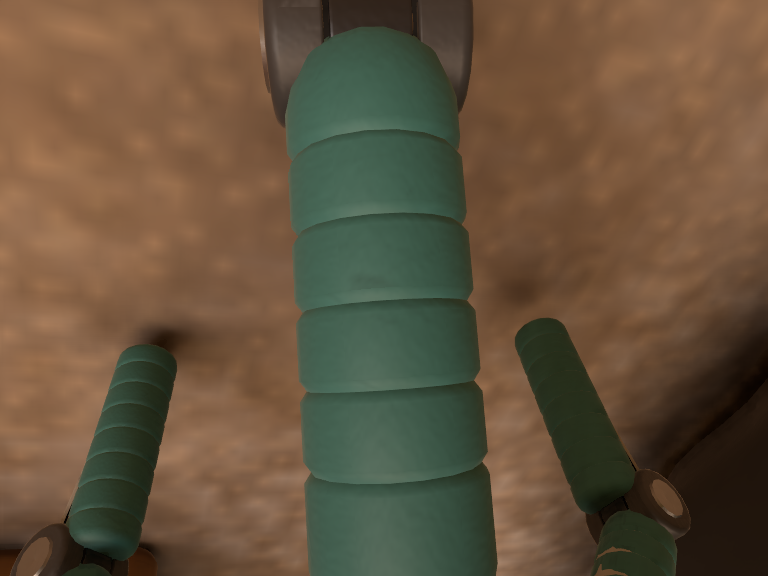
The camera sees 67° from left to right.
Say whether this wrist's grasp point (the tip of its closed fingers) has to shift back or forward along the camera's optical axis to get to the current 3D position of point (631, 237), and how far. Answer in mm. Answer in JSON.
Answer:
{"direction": "forward", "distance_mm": 29}

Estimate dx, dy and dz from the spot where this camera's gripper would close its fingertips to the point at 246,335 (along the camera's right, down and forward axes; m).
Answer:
(-0.028, 0.020, 0.024)

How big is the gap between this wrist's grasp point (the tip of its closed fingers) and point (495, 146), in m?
0.04

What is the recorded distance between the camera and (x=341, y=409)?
39 millimetres

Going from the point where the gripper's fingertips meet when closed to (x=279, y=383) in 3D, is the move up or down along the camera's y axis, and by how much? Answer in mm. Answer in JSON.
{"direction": "down", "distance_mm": 35}

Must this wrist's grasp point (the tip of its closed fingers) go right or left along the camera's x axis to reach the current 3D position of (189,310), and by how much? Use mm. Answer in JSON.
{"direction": "left", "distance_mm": 41}

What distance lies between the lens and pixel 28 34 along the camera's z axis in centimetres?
10.3

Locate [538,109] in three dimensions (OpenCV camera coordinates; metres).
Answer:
(0.035, -0.040, 0.131)

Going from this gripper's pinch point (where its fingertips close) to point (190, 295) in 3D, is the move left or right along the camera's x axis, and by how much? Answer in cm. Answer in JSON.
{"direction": "left", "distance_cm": 4.0}

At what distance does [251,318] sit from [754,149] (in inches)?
5.40

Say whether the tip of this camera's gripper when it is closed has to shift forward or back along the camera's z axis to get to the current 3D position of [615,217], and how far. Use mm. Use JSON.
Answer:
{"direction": "forward", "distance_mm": 24}

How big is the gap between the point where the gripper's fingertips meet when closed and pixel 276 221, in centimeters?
1.9

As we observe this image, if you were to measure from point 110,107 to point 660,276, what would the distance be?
0.494 ft

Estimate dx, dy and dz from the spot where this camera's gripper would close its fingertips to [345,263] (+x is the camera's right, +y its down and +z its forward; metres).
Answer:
(0.006, 0.005, -0.091)

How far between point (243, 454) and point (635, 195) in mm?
138

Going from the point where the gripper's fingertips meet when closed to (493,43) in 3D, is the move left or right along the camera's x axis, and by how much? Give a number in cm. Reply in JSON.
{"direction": "right", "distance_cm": 3.1}

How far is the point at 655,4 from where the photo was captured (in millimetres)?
121

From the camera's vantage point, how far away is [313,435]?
0.133ft

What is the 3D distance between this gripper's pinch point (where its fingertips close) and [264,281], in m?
0.03

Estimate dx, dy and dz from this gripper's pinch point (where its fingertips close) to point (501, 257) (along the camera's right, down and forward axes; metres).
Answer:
(0.040, -0.001, 0.024)
